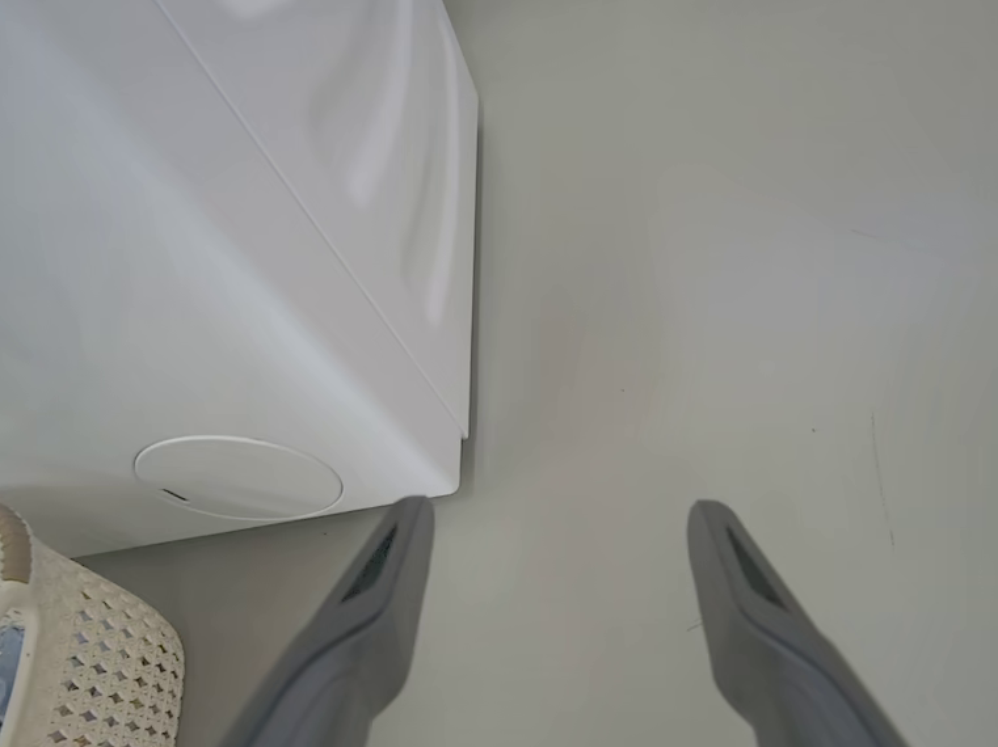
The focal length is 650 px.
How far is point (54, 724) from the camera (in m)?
0.29
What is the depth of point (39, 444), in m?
0.31
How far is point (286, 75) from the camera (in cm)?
26.6
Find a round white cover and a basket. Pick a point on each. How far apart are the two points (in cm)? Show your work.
Round white cover: pixel (239, 477), depth ≈ 35.0 cm
Basket: pixel (96, 675), depth ≈ 32.5 cm
Offset in the image plane ≈ 12.0 cm
Depth offset = 35.0 − 32.5 = 2.5 cm
Distance = √(offset in the image plane² + depth offset²) = √(12.0² + 2.5²) = 12.3 cm
